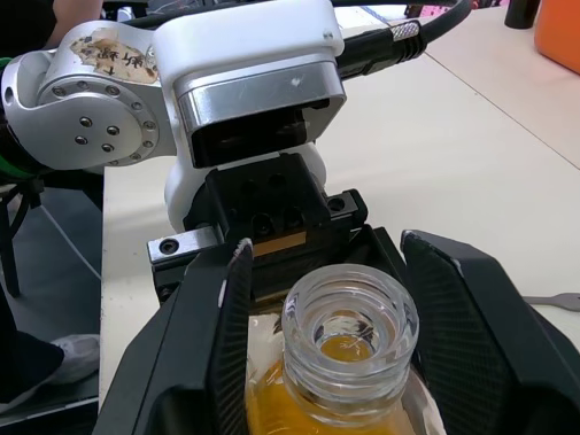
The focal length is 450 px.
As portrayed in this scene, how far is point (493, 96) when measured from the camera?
0.482 m

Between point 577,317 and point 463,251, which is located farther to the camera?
point 577,317

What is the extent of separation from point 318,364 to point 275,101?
57 millimetres

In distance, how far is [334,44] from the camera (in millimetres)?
104

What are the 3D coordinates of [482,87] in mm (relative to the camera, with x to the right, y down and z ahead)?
(215, -145, 498)

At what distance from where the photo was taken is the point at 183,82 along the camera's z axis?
9.9 centimetres

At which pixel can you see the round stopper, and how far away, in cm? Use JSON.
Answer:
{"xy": [349, 317], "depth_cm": 9.7}

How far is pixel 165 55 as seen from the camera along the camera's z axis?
9.9cm

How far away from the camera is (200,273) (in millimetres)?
78

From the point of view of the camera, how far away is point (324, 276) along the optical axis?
100 millimetres

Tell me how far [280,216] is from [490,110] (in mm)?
401

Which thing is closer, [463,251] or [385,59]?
[463,251]

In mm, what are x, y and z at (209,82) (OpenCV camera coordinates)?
(-18, -30, 98)

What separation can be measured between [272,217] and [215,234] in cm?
1.9

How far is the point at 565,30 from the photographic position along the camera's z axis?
502 millimetres

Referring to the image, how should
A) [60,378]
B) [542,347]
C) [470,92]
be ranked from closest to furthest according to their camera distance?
[542,347], [470,92], [60,378]

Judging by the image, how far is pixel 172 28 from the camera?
0.099 meters
